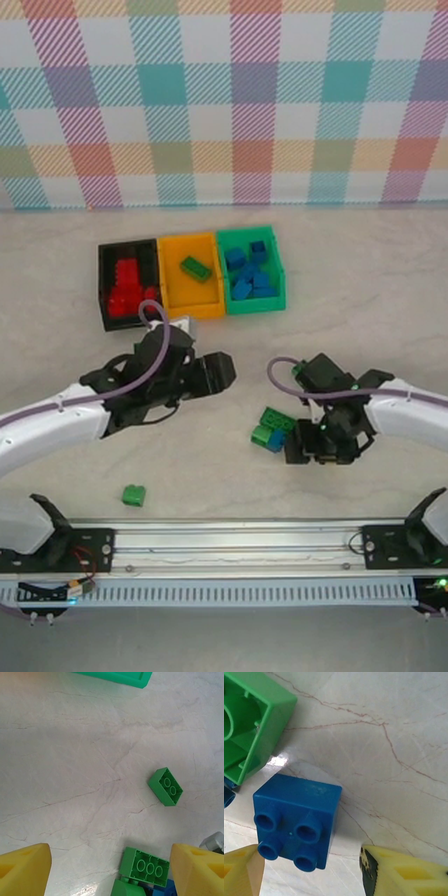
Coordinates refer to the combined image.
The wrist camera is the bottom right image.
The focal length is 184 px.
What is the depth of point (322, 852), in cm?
7.3
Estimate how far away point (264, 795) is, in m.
0.069
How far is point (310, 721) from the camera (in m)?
0.069
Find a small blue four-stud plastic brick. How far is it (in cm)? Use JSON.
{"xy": [297, 819], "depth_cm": 6.8}
